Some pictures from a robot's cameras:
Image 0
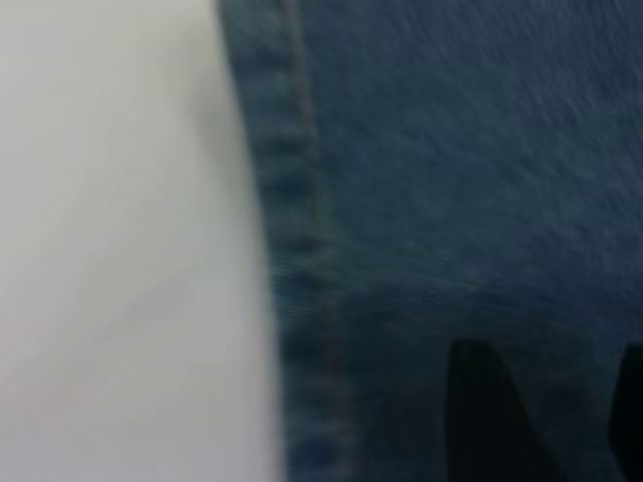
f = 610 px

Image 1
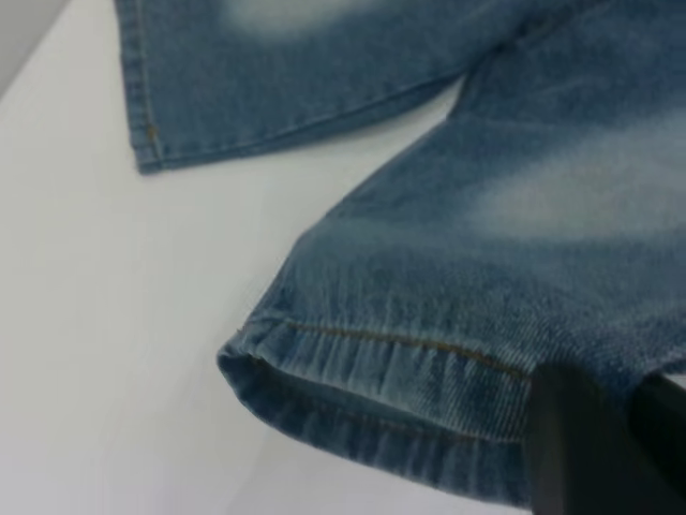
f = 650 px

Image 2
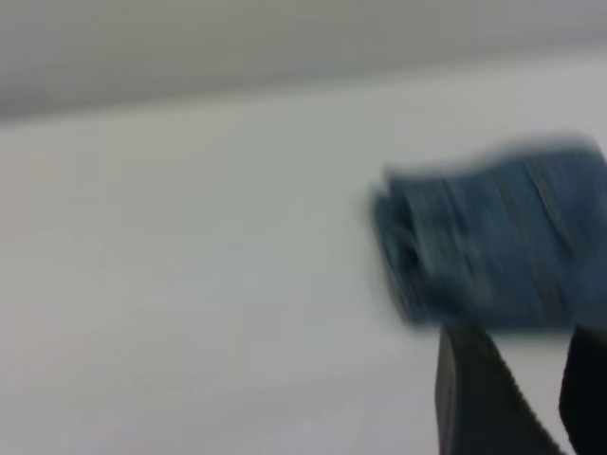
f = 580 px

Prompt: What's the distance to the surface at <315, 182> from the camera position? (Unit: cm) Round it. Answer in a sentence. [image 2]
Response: It's about 64 centimeters away.

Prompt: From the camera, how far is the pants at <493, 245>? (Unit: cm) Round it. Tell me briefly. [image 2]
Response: Depth: 53 centimeters.

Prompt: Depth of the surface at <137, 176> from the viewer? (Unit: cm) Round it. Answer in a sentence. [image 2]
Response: The surface at <137, 176> sits about 63 centimeters away.

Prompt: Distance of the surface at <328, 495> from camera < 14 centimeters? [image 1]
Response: No.

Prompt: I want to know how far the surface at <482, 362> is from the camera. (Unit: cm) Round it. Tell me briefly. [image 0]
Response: 11 centimeters or so.

